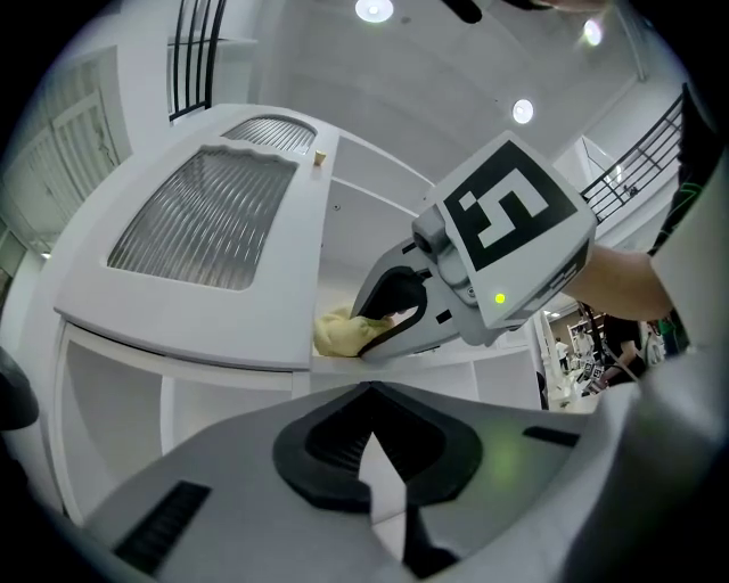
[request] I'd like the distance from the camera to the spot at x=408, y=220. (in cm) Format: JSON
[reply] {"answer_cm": 38.0}
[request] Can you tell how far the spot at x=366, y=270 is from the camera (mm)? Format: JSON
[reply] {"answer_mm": 556}
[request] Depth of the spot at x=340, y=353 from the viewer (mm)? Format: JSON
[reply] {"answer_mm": 162}
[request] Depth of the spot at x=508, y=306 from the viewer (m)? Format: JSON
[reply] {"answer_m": 0.062}
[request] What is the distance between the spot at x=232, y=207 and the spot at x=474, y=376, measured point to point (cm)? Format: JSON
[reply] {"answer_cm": 87.7}
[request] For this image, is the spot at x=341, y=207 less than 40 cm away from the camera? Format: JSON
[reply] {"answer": true}
